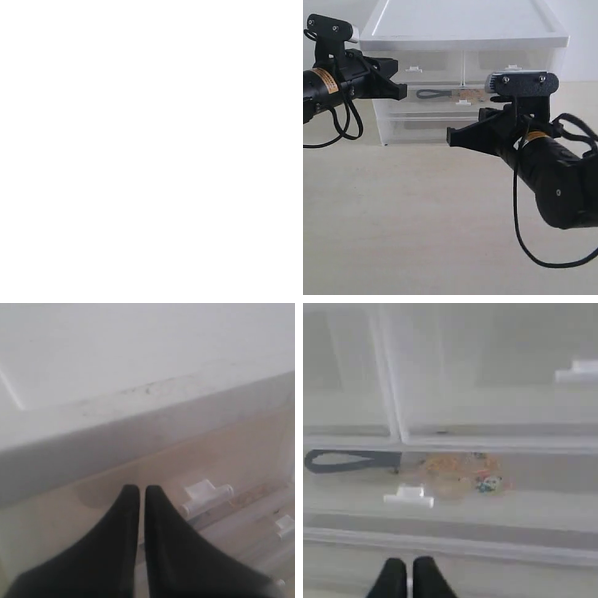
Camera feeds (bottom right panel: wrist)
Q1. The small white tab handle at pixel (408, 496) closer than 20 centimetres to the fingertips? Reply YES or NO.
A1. YES

